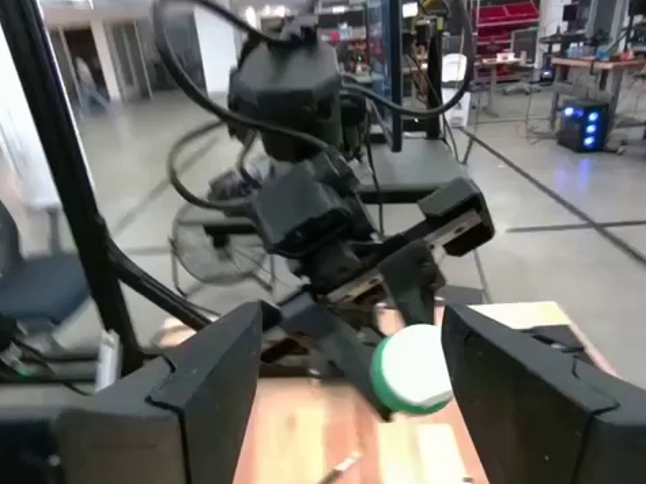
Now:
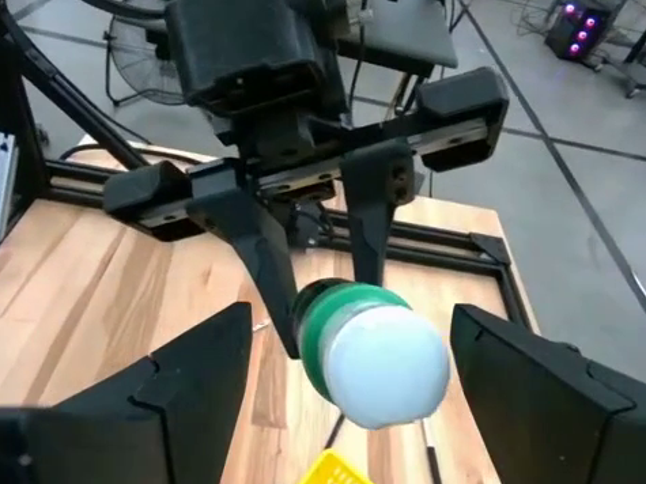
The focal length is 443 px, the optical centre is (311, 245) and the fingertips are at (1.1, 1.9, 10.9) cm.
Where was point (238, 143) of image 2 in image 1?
[308, 274]
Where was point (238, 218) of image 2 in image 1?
[318, 325]
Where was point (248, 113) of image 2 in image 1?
[309, 251]
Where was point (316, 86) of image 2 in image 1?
[347, 221]
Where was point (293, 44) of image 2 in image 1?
[324, 201]
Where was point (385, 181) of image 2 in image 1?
[415, 272]
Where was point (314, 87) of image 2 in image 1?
[347, 222]
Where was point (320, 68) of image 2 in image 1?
[347, 210]
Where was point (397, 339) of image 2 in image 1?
[413, 342]
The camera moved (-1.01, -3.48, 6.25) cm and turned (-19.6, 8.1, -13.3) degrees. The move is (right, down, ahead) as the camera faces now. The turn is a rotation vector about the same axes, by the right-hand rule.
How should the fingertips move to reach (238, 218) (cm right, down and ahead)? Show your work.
In image 1: (318, 325)
Lens distortion: small
Corrected for the turn = (318, 325) rotated by (19.6, -8.1, 13.3) degrees = (254, 165)
Parallax in y = 165 - 218 = -53 px
Pixels from centre = 165 - 245 = -80 px
Depth = (focal length · move down - pixels from centre · move ahead) / parallax = (443 · (-3.48) - (-80) · 6.25) / (-53) = (-1541.64 - (-500)) / (-53) = -1041.64 / (-53) = 19.7 cm
Right of the camera = (x - centre x) · depth / focal length = (238 - 311) · 19.7 / 443 = -3.2 cm
Down from the camera = (y - centre y) · depth / focal length = (218 - 245) · 19.7 / 443 = -1.2 cm
From the fingertips = (right, down, depth) - fingertips = (-3.2, -1.2, 19.7) - (1.1, 1.9, 10.9) = (-4.3, -3.1, 8.8) cm
If I closed now, would that point be between the fingertips? no
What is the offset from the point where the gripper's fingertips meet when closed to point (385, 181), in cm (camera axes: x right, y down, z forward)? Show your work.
In image 1: (415, 272)
Lens distortion: small
Corrected for the turn = (415, 272) rotated by (19.6, -8.1, 13.3) degrees = (362, 136)
Parallax in y = 136 - 181 = -45 px
Pixels from centre = 136 - 245 = -109 px
Depth = (focal length · move down - pixels from centre · move ahead) / parallax = (443 · (-3.48) - (-109) · 6.25) / (-45) = (-1541.64 - (-681.25)) / (-45) = -860.39 / (-45) = 19.1 cm
Right of the camera = (x - centre x) · depth / focal length = (385 - 311) · 19.1 / 443 = 3.2 cm
Down from the camera = (y - centre y) · depth / focal length = (181 - 245) · 19.1 / 443 = -2.8 cm
From the fingertips = (right, down, depth) - fingertips = (3.2, -2.8, 19.1) - (1.1, 1.9, 10.9) = (2.1, -4.7, 8.2) cm
If I closed now, would that point be between the fingertips? no
